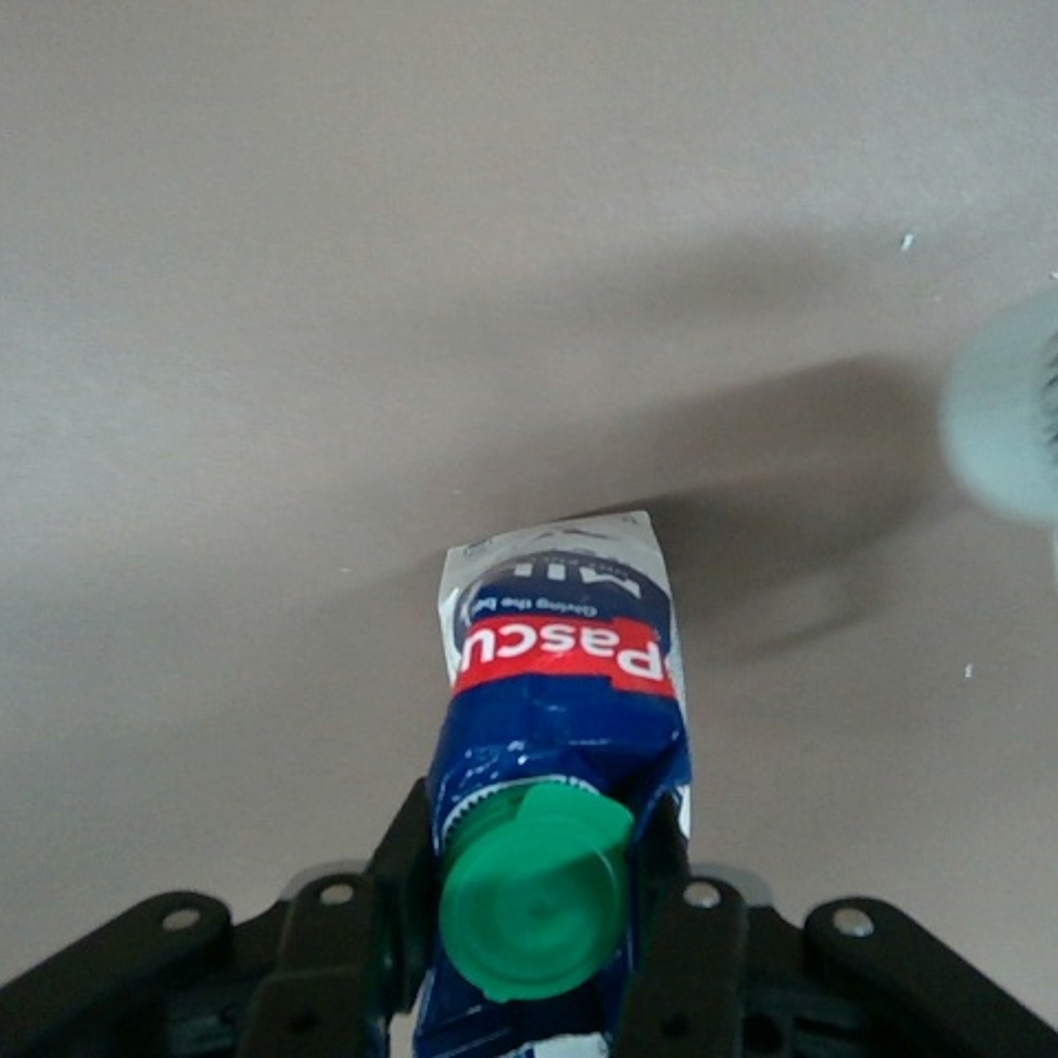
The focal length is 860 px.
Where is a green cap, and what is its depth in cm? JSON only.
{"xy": [534, 893], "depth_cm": 12.6}
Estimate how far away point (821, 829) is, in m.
0.38
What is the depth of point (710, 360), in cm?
34.1
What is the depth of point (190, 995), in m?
0.10
